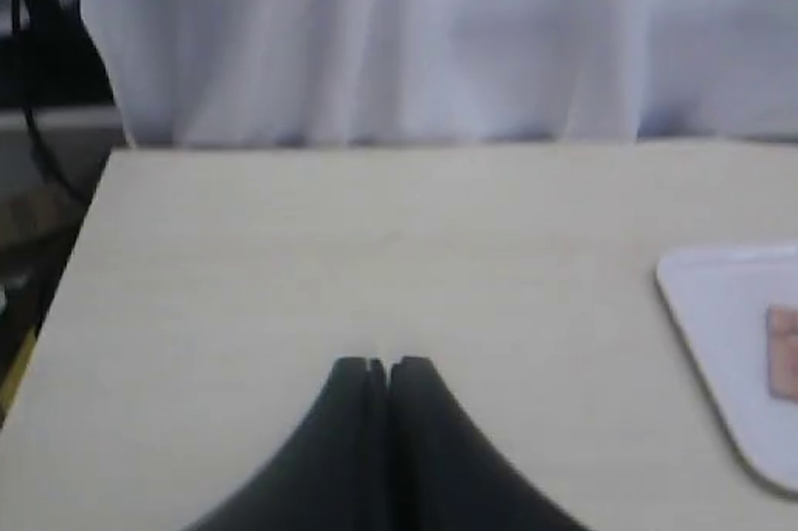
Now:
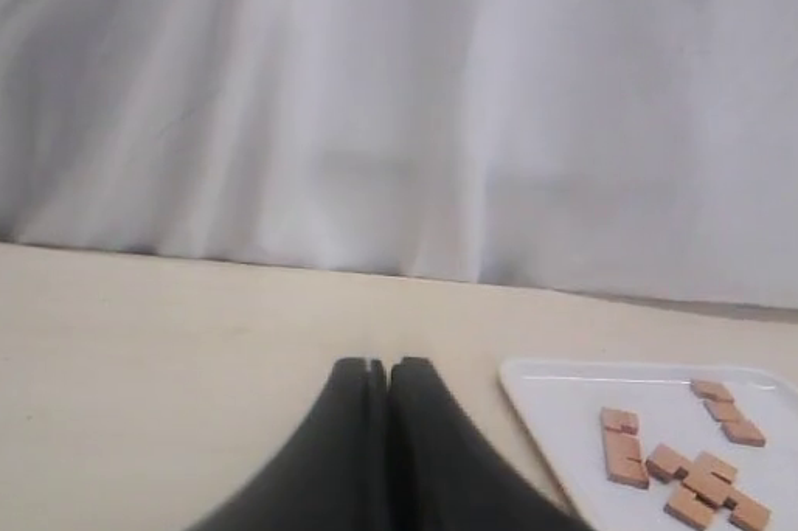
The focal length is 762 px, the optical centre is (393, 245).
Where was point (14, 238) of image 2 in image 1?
[178, 140]
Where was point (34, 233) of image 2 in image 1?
[194, 133]
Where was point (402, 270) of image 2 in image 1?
[554, 136]
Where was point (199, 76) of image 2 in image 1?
out of view
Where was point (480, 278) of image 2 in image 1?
[640, 133]
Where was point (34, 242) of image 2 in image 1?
[196, 144]
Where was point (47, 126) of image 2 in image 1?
[184, 33]
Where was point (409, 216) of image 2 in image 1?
[558, 81]
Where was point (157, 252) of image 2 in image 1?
[307, 141]
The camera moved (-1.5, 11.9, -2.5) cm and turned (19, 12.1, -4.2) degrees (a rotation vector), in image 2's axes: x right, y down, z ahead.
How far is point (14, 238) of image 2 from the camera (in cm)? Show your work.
Same point in image 1: (178, 140)
Lens distortion: small
With the camera's turn undone = (178, 140) rotated by (-19, -12.1, 4.2) degrees = (-13, 374)
Shift in y = 374 − 238 = 136 px
Pixels from centre = 374 − 245 = 129 px
Depth = (focal length × move down − pixels from centre × move ahead) / shift = (762 × 11.9 − 129 × (-2.5)) / 136 = (9067.8 − (-322.5)) / 136 = 9390.3 / 136 = 69.0 cm
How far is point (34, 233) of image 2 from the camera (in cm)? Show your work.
Same point in image 1: (194, 133)
Lens distortion: small
With the camera's turn undone = (194, 133) rotated by (-19, -12.1, 4.2) degrees = (7, 368)
Shift in y = 368 − 233 = 135 px
Pixels from centre = 368 − 245 = 123 px
Depth = (focal length × move down − pixels from centre × move ahead) / shift = (762 × 11.9 − 123 × (-2.5)) / 135 = (9067.8 − (-307.5)) / 135 = 9375.3 / 135 = 69.4 cm
